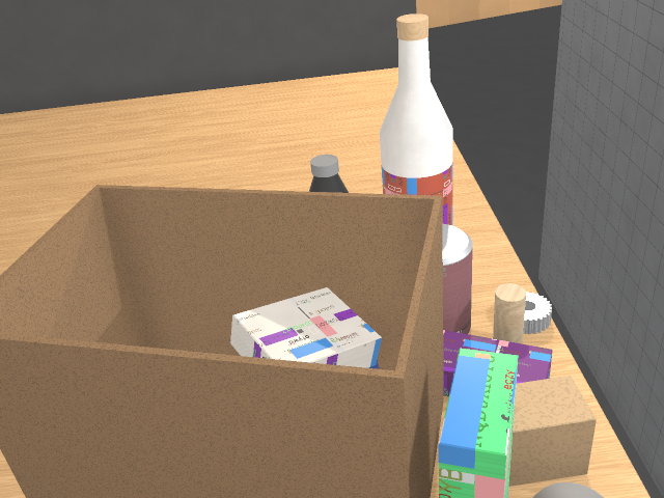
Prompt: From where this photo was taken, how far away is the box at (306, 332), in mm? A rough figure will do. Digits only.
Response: 503

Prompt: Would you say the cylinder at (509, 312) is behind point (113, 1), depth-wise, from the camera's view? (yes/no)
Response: no

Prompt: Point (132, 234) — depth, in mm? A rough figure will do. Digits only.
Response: 618

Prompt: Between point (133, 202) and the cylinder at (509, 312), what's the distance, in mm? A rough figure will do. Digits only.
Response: 363

